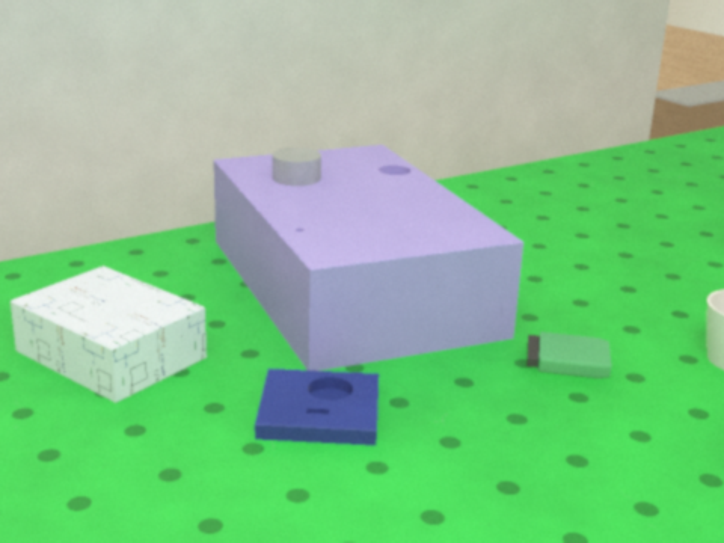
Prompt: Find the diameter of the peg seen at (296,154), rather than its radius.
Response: 33 mm

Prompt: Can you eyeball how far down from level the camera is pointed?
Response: 24 degrees

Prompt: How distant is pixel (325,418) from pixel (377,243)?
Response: 120 mm

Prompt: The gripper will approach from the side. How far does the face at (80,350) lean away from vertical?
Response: 0 degrees

